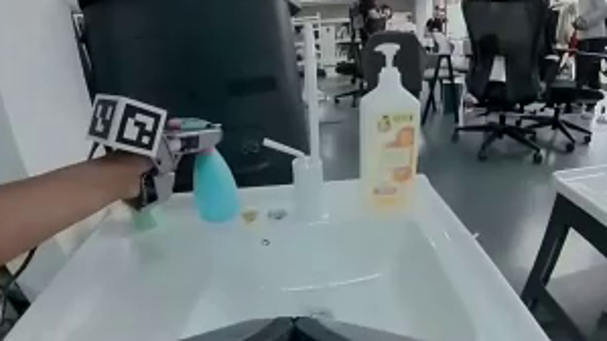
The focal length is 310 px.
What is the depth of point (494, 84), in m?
1.74
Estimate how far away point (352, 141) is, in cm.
257.2
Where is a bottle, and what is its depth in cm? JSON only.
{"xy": [388, 110], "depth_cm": 49.7}
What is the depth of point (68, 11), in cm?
54.1
